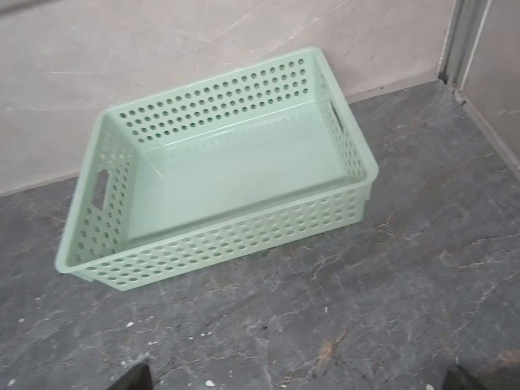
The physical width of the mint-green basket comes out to 33.7 centimeters.
